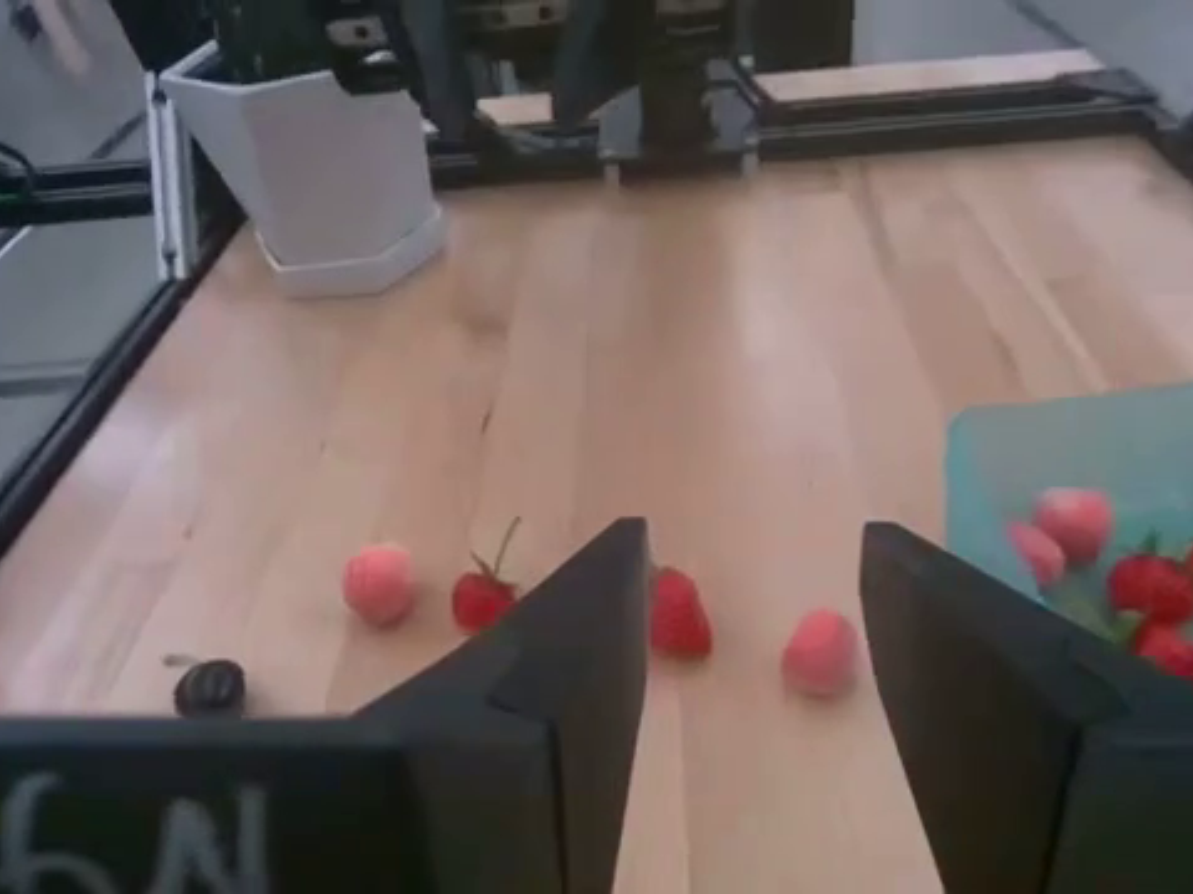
is the pinkish fruit at (1072, 517) thinner than 0.04 m across
Answer:
yes
How far apart, point to point, are the red strawberry at (682, 629) and the dark cherry at (212, 691)? Answer in meters.
Answer:
0.182 m
What distance separates the dark cherry from the camera? Answer in meters.
Answer:
0.307 m
